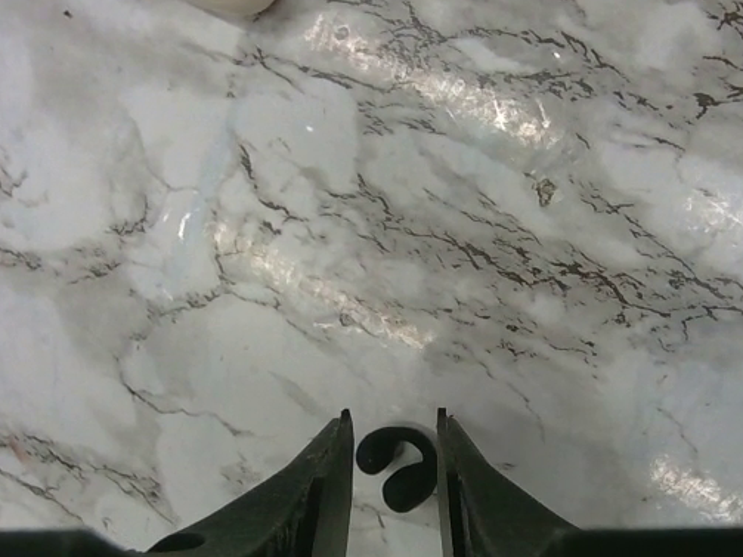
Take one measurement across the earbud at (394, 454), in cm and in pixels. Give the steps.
Physical span ≈ 2.7 cm
Edge pixels: (377, 430), (427, 498)
Span in pixels = √((427 - 377)² + (498 - 430)²) = 84 px
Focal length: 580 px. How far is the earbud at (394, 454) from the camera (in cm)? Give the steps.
Distance from the camera = focal length × physical span / span in pixels = 580 × 2.7 / 84 = 18.6 cm
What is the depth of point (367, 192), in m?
0.170
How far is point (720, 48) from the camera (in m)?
0.137
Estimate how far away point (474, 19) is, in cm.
15.1
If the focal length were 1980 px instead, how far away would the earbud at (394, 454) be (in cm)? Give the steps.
Distance from the camera = focal length × physical span / span in pixels = 1980 × 2.7 / 84 = 63.6 cm
